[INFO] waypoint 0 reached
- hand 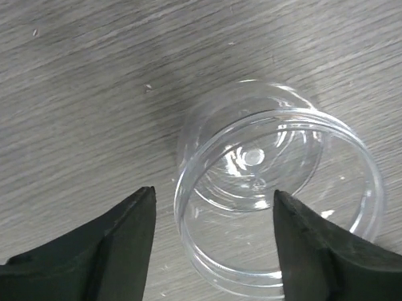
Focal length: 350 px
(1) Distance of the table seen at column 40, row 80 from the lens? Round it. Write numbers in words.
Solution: sixteen centimetres
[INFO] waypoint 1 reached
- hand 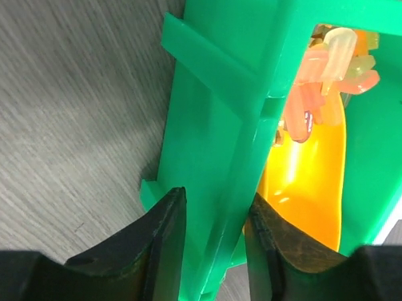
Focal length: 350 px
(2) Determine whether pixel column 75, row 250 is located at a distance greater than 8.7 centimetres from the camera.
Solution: yep
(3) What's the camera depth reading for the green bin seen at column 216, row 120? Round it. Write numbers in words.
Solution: thirteen centimetres
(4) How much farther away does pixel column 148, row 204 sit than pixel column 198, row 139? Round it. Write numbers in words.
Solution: five centimetres
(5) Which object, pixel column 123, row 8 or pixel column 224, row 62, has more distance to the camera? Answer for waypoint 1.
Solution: pixel column 123, row 8
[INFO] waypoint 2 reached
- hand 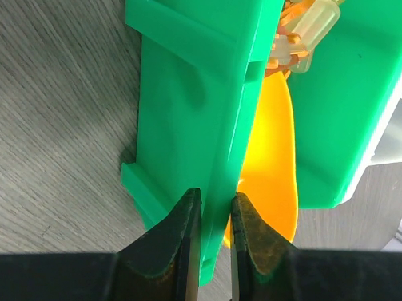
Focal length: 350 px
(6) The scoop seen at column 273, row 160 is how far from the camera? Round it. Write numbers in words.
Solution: nineteen centimetres
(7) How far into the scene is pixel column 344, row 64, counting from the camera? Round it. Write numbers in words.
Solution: nineteen centimetres
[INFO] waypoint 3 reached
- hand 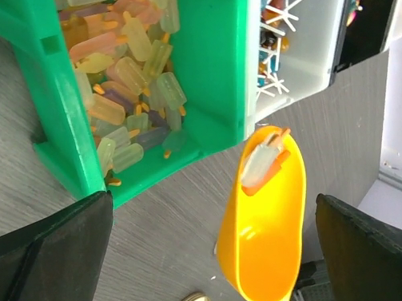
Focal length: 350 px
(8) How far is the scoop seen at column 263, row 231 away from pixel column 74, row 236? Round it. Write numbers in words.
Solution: fifteen centimetres
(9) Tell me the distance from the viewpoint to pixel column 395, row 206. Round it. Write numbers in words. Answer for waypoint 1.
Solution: nineteen centimetres
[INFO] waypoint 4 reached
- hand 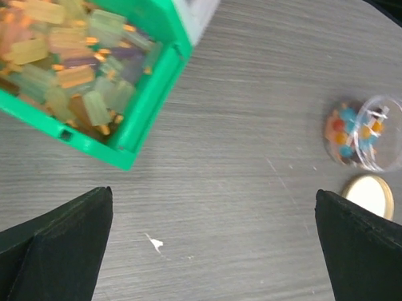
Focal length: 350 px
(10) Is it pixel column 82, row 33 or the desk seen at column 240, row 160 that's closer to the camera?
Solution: pixel column 82, row 33
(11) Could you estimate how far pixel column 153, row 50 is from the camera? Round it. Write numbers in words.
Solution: twenty-nine centimetres
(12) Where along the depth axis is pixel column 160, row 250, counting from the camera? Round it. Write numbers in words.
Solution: thirty-three centimetres
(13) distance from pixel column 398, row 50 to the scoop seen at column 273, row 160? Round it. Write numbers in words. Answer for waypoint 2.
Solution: eight centimetres
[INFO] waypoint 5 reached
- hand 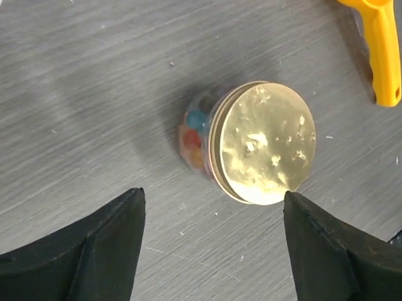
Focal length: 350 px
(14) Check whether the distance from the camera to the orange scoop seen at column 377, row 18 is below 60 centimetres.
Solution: yep
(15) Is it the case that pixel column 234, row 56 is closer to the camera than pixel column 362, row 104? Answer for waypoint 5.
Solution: yep
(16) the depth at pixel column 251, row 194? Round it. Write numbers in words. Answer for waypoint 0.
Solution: nineteen centimetres
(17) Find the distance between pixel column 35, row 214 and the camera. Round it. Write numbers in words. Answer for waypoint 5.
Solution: twenty-four centimetres
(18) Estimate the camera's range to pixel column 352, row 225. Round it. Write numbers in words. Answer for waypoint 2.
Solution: fifty-nine centimetres
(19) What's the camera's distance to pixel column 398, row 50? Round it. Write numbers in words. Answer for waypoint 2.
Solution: seventeen centimetres
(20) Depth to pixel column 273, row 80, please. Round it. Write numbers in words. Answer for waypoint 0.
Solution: seventeen centimetres
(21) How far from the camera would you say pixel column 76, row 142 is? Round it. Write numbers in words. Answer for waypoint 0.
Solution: eighteen centimetres
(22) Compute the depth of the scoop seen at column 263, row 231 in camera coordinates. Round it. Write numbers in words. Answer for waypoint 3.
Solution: twenty-three centimetres
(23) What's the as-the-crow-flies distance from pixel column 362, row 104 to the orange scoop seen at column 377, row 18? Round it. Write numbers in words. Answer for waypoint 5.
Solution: nine centimetres
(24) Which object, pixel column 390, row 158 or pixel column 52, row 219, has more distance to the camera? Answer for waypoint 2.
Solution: pixel column 390, row 158
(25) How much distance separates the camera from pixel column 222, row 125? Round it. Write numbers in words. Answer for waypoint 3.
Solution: twenty-five centimetres
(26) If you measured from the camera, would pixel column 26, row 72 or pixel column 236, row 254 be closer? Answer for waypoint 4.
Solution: pixel column 26, row 72
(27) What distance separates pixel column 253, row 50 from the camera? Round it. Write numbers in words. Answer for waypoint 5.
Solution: twenty-nine centimetres
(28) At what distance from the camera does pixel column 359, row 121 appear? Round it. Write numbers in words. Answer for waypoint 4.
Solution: thirty-seven centimetres
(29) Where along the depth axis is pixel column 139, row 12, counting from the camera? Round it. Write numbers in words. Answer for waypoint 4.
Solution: twenty-six centimetres
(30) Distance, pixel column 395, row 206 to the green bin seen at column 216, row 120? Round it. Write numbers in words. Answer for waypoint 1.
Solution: thirteen centimetres
